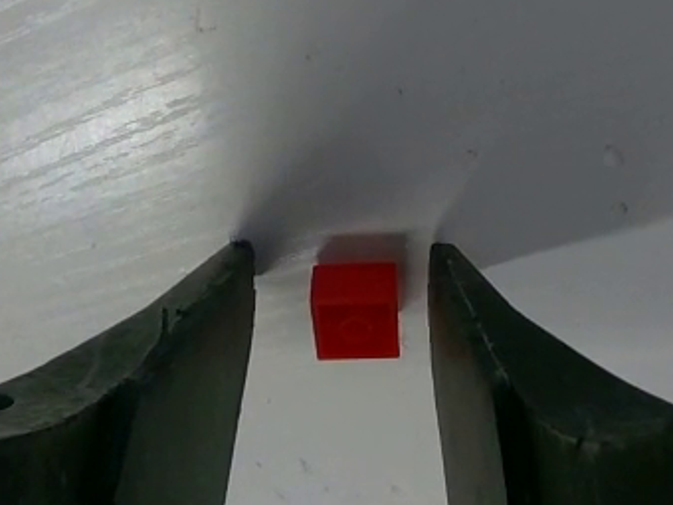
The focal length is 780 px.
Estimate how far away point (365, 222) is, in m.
0.144
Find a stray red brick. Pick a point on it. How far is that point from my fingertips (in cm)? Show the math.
Where the fingertips would meet: at (338, 260), depth ≈ 14.9 cm
Stray red brick: at (355, 307), depth ≈ 14.4 cm
Ahead = object depth - fingertip depth = 14.4 - 14.9 = -0.5 cm
Right of the fingertips ≈ 0.3 cm
Down from the fingertips ≈ 0.8 cm
Distance = √(ahead² + right² + down²) = √((-0.5)² + 0.3² + 0.8²) = 1.0 cm
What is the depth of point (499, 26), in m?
0.123
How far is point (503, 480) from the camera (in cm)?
6.3
